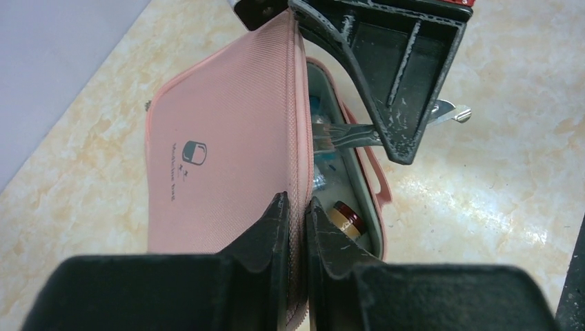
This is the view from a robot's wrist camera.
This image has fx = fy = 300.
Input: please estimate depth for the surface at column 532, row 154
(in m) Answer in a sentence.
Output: From where the picture was taken, the surface at column 532, row 154 is about 0.350 metres away.
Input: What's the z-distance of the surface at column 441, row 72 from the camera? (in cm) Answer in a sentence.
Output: The surface at column 441, row 72 has a depth from the camera of 16.5 centimetres.
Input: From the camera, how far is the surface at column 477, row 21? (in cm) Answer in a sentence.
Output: The distance between the lens and the surface at column 477, row 21 is 41.8 centimetres.
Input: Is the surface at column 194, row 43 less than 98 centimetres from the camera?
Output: yep
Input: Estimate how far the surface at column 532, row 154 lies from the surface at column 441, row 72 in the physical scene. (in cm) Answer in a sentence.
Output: From the surface at column 441, row 72 to the surface at column 532, row 154 it is 27.4 centimetres.
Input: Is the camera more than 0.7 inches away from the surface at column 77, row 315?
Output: yep
